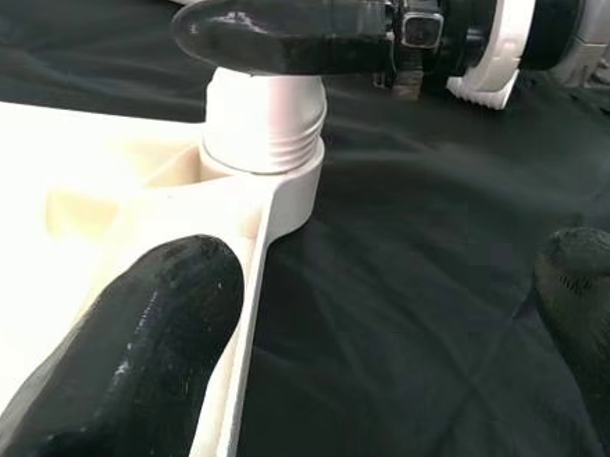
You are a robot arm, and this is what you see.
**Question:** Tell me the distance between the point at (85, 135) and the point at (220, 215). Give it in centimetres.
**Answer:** Around 7.2 centimetres.

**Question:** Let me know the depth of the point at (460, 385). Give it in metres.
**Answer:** Around 0.234 metres.

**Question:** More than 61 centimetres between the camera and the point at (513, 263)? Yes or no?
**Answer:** No.

